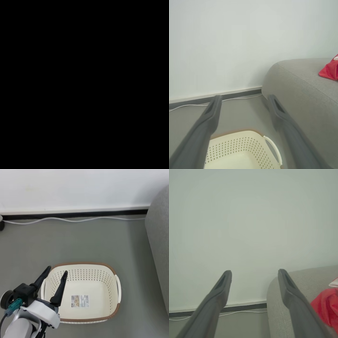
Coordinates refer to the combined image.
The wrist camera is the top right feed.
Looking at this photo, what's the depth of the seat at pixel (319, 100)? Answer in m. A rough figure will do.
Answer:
around 0.45 metres
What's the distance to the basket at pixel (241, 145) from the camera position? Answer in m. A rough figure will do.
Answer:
around 0.51 metres
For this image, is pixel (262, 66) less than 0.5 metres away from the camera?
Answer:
no
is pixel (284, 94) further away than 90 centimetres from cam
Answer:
no
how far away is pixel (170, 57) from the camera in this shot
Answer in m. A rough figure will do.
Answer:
around 0.54 metres
